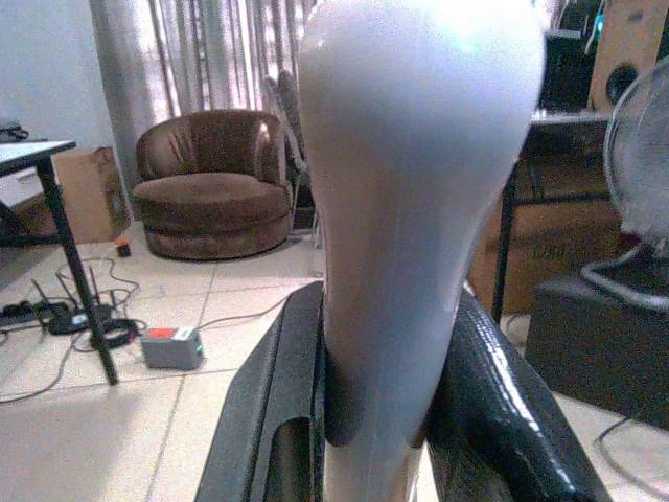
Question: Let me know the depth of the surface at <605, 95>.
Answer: approximately 118.5 centimetres

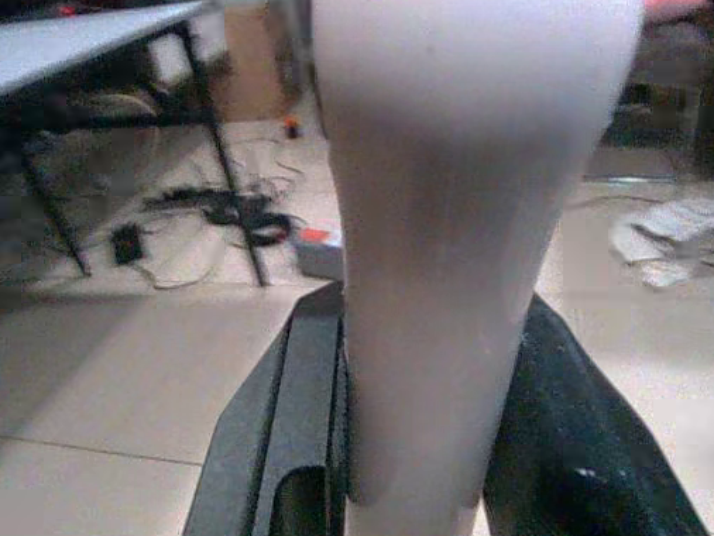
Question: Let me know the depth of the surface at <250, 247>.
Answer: approximately 130.0 centimetres

